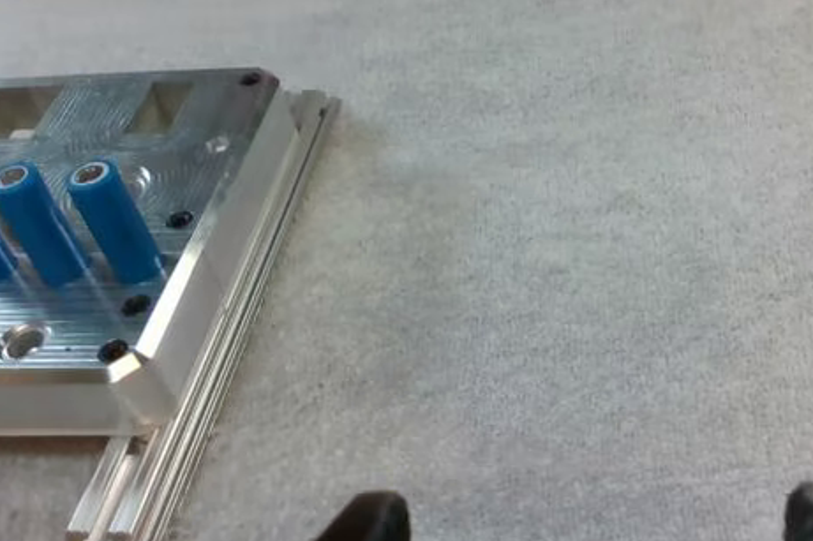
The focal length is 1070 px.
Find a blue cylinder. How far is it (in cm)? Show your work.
Position in the image: (97, 191)
Opposite edges: (84, 164), (144, 280)
Apparent size = sqrt((144 - 84)^2 + (280 - 164)^2) = 131 px
Actual size: about 4.7 cm
Distance = focal length * actual size / apparent size = 1070 * 4.7 / 131 = 38.4 cm
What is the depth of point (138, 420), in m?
0.385
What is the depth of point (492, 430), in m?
0.403
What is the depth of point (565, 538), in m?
0.367
